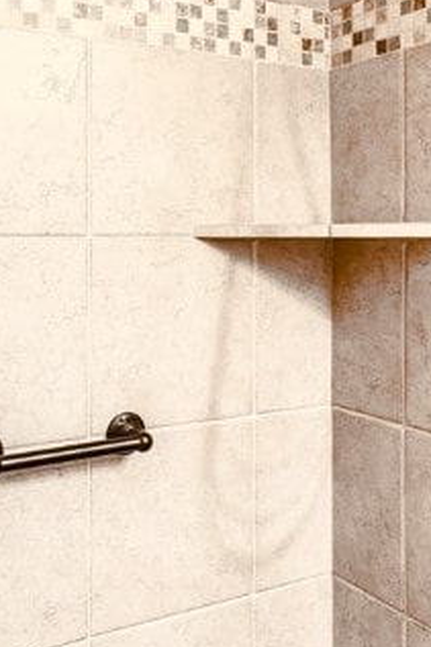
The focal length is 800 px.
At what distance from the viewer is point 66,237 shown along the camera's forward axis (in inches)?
41.5

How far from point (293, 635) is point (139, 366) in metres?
0.53

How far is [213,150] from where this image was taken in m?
1.18

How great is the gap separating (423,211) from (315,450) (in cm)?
43

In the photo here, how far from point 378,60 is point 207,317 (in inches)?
18.5

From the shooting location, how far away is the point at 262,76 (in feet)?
4.01

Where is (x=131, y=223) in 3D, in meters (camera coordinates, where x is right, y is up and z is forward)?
(-0.12, 0.14, 1.11)

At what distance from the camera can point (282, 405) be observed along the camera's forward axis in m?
1.32

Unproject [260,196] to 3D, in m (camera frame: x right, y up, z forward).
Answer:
(0.07, 0.20, 1.25)

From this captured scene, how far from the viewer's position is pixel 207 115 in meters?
1.17

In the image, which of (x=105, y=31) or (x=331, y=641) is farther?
(x=331, y=641)

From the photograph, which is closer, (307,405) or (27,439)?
(27,439)

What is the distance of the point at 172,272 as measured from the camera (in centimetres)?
116

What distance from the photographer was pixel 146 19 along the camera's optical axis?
1081 millimetres

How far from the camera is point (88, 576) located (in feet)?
3.77

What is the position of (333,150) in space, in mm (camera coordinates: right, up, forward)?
(193, 288, 1313)

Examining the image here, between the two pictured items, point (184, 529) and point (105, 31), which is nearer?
point (105, 31)

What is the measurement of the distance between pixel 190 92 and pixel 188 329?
0.35m

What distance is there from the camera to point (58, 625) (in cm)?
113

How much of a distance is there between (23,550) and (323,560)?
0.54 meters

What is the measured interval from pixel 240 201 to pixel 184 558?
0.53 m
